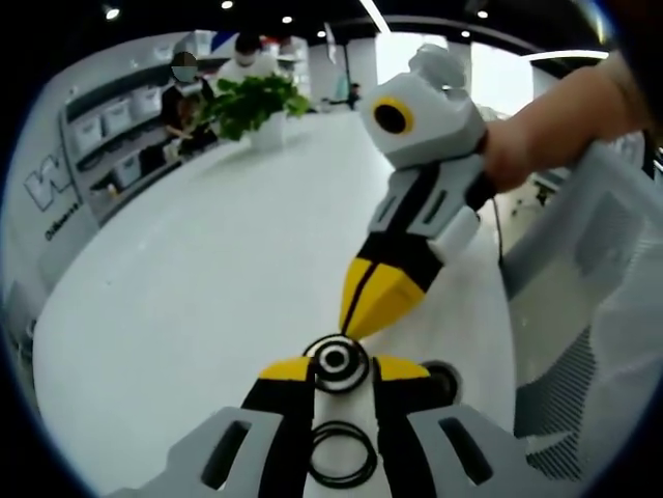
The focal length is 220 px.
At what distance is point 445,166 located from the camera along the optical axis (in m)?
0.123

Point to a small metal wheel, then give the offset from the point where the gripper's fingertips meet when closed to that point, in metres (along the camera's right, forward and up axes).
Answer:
[336, 358], offset (-0.005, 0.021, -0.011)

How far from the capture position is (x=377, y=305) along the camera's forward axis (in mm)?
112

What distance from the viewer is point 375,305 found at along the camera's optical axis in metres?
0.112

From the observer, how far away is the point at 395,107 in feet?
0.361

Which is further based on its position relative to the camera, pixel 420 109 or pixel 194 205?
pixel 194 205

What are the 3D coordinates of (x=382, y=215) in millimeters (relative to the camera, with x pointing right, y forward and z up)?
(31, 154, 28)

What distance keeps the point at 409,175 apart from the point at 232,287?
0.671 feet

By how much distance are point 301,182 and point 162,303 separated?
0.322m

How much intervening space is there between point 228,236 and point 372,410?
0.285 metres

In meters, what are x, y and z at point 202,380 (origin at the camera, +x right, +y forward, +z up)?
(-0.117, 0.139, -0.107)

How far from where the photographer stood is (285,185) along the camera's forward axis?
405 mm

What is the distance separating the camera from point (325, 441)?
0.107 meters

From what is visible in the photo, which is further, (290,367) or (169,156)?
(169,156)

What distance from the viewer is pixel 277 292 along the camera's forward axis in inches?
8.23

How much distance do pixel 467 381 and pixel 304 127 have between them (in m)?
1.167

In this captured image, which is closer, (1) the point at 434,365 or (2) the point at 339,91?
(1) the point at 434,365

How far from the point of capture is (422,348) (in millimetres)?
153
